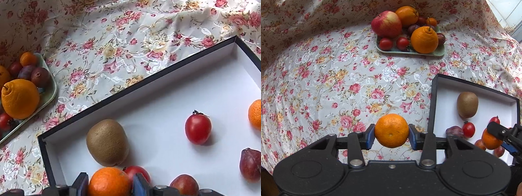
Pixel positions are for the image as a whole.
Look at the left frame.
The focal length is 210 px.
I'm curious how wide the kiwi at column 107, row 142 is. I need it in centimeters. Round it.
5 cm
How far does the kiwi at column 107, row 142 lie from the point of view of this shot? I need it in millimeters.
242 mm
